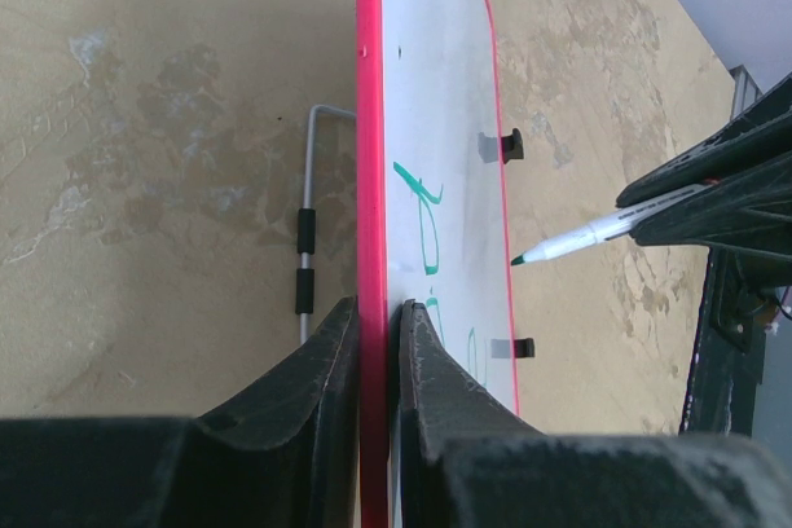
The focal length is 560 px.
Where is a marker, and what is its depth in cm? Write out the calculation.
Location: (603, 229)
Edges: (511, 264), (696, 194)
Span in pixels = sqrt((696 - 511)^2 + (264 - 194)^2) = 198 px
Real span: about 7.6 cm
Distance from the camera = focal length * real span / span in pixels = 560 * 7.6 / 198 = 21.5 cm
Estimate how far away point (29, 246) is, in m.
0.249
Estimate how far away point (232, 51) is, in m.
0.326
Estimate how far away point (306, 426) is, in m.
0.071
